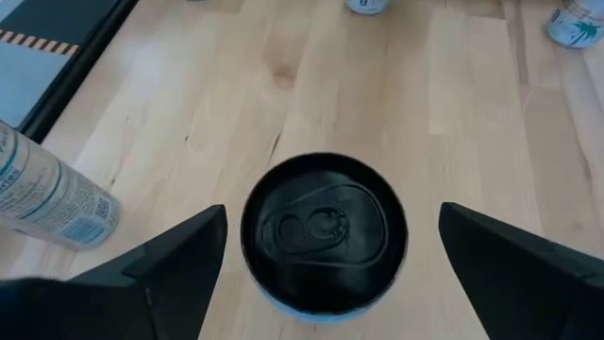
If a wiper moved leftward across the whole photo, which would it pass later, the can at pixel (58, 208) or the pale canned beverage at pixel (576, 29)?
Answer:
The can.
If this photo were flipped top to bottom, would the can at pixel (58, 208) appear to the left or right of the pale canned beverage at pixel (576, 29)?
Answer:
Left.
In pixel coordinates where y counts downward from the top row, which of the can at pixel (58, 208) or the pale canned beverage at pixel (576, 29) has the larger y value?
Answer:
The can.
